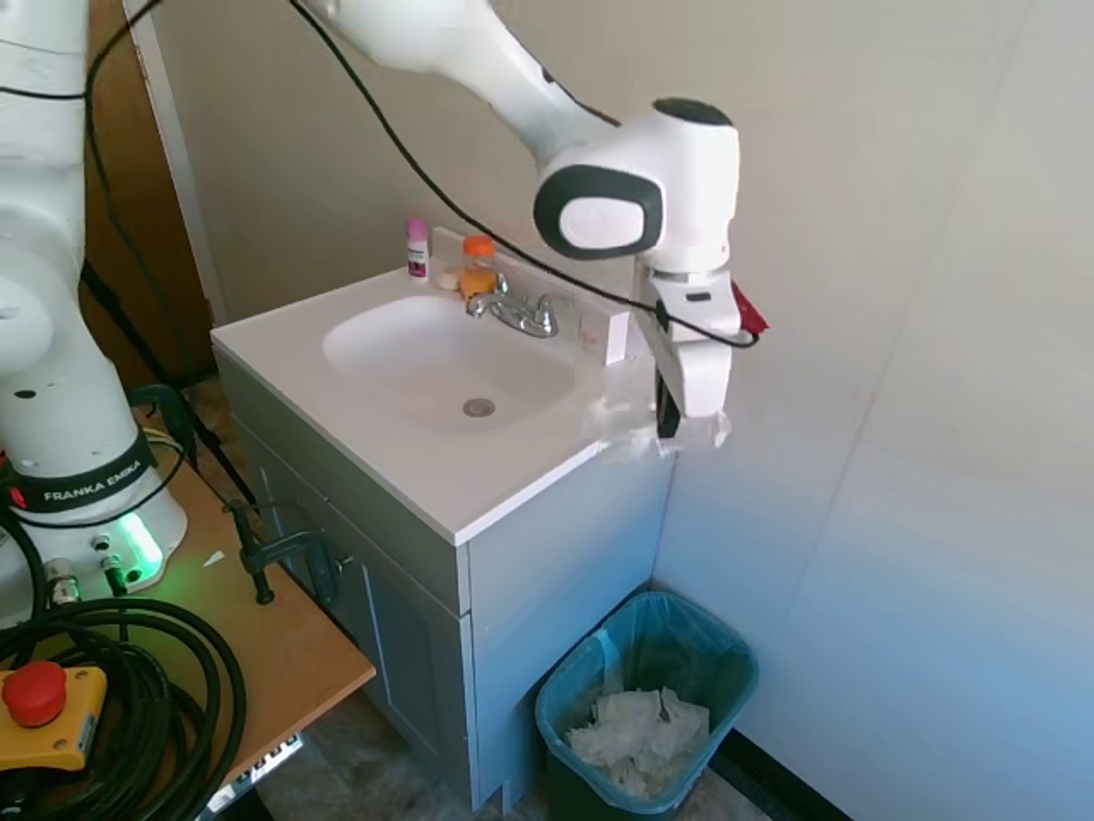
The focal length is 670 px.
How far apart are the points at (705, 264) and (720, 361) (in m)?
0.09
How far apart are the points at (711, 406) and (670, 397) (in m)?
0.09
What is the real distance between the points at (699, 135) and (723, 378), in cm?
20.4
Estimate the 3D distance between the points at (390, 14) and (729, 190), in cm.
29.4
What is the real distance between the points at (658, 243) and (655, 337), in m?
0.13
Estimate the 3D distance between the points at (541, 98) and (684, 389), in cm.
30.0
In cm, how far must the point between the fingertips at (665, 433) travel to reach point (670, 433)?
1.1
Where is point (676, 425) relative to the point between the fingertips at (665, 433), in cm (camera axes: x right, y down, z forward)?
0.8, -1.0, -2.0
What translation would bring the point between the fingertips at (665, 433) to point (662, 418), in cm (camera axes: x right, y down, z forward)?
-0.9, -1.8, -3.1
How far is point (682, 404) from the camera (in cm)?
61.0
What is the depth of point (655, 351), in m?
0.69
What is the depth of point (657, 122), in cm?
54.1
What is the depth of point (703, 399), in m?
0.61
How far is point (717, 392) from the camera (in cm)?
60.6
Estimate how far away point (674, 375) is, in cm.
63.2
